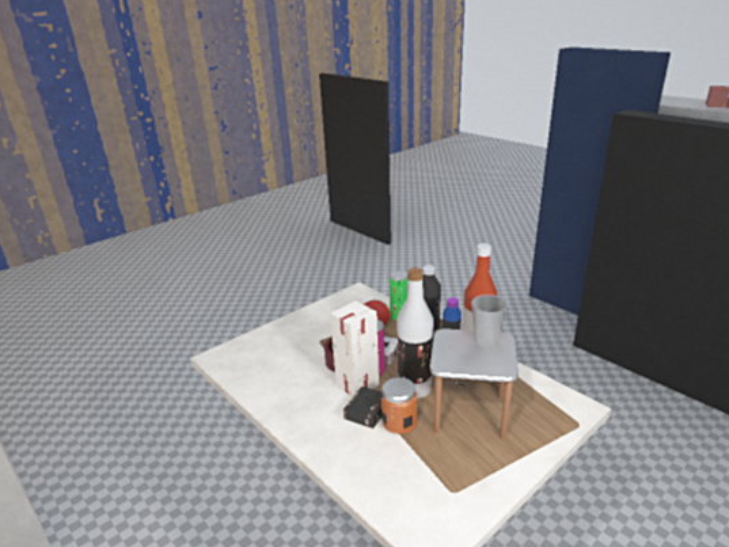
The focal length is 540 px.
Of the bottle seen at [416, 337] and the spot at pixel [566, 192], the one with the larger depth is the spot at pixel [566, 192].
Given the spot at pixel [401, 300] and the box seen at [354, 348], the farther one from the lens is the spot at pixel [401, 300].
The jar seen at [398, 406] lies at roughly 1.1 metres from the camera.
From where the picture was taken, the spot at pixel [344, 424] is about 1.1 metres away.
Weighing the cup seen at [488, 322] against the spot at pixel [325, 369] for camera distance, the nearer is the cup seen at [488, 322].
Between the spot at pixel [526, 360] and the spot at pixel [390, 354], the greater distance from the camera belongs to the spot at pixel [526, 360].
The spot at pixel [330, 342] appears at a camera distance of 1.3 metres.
